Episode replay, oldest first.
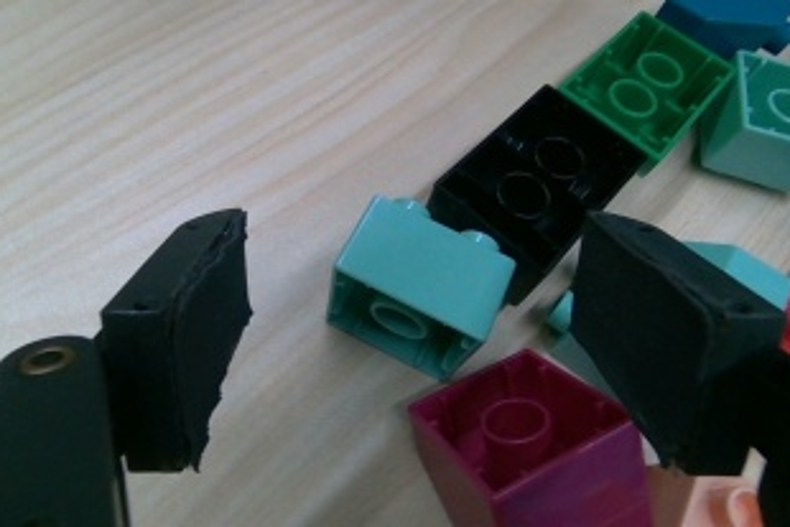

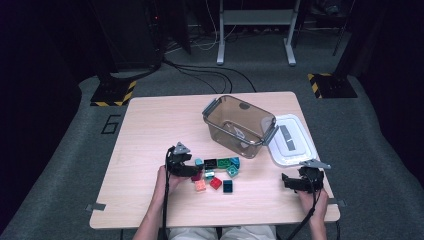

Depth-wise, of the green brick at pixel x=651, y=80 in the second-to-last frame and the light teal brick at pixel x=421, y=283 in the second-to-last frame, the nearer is the light teal brick.
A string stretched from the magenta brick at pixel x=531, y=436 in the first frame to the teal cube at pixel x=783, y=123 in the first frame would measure twelve centimetres.
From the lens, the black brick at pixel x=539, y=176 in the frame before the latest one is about thirteen centimetres away.
